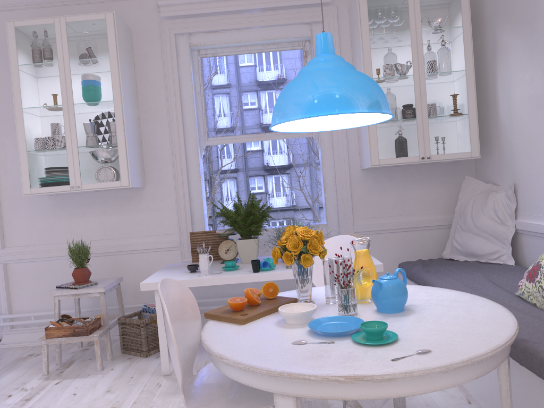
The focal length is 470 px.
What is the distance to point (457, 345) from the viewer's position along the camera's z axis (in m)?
1.40

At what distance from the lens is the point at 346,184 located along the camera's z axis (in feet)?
12.8

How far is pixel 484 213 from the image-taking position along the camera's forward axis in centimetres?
345

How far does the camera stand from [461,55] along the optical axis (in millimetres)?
3472

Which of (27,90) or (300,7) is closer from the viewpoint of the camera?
(27,90)

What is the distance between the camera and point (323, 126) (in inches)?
95.4

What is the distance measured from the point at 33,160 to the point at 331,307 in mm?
2687

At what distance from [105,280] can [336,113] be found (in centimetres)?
255

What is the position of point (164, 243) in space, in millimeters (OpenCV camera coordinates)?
(-895, 325, 3921)

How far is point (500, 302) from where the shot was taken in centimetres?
232

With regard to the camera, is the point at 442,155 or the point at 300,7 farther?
the point at 300,7

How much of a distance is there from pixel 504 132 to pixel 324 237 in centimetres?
157

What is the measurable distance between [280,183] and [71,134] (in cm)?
408

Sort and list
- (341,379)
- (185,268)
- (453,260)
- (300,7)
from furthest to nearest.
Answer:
(300,7), (453,260), (185,268), (341,379)

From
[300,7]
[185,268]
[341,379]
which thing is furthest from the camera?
[300,7]

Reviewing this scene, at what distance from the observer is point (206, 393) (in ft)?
5.56

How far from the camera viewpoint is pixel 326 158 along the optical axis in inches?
155

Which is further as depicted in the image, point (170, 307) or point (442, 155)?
point (442, 155)

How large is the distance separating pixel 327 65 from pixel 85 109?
7.29ft

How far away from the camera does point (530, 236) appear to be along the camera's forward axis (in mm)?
3126

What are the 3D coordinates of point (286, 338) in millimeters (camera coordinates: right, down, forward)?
(48, 455, 1598)

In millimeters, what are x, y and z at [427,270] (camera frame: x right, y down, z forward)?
(1069, 457, 3231)

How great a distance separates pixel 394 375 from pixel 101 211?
3.24 meters
